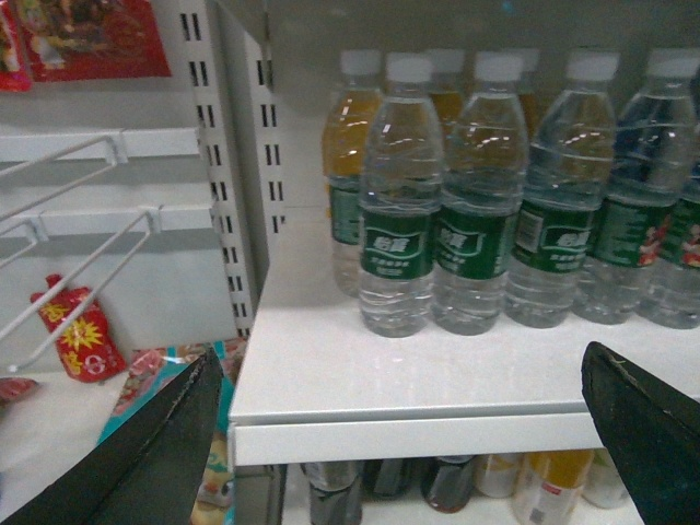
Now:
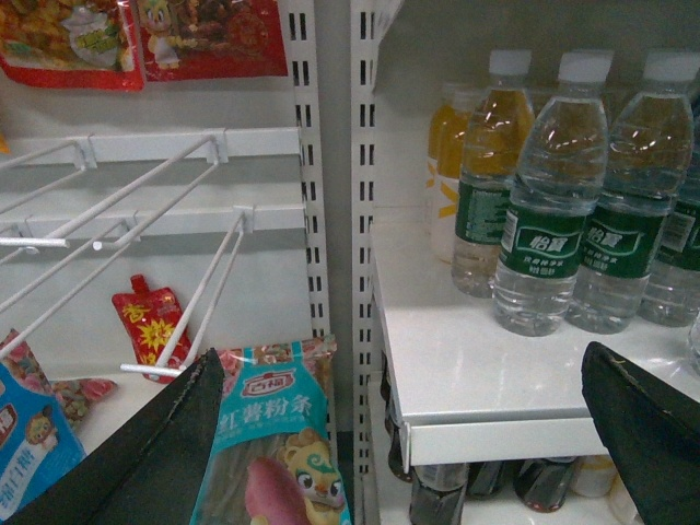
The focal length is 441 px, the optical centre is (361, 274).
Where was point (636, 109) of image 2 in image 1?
[471, 110]
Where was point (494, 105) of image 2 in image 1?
[349, 106]
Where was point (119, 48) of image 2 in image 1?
[2, 48]
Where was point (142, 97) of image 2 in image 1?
[37, 98]
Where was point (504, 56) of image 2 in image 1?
[352, 56]
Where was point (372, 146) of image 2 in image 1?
[277, 146]
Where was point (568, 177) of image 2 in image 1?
[400, 178]
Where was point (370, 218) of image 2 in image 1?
[282, 218]
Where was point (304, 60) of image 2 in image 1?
[201, 61]
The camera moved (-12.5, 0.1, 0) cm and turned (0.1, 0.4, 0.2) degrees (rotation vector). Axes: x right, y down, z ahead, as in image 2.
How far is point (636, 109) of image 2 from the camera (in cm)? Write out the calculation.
Match in image 1: (471, 110)
Lens distortion: small
Corrected for the turn = (471, 110) rotated by (-0.1, -0.4, -0.2) degrees = (467, 111)
Parallax in x = 467 − 636 = -169 px
Pixels from centre = 467 − 361 = 106 px
Depth = (focal length × move right − pixels from centre × move ahead) ÷ parallax = (441 × (-12.5) − 106 × 0) ÷ (-169) = (-5512.5 − 0) ÷ (-169) = -5512.5 ÷ (-169) = 32.6 cm
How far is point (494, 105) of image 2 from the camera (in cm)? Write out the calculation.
Match in image 1: (349, 106)
Lens distortion: small
Corrected for the turn = (349, 106) rotated by (-0.1, -0.4, -0.2) degrees = (345, 107)
Parallax in x = 345 − 494 = -149 px
Pixels from centre = 345 − 361 = -16 px
Depth = (focal length × move right − pixels from centre × move ahead) ÷ parallax = (441 × (-12.5) − (-16) × 0) ÷ (-149) = (-5512.5 − 0) ÷ (-149) = -5512.5 ÷ (-149) = 37.0 cm
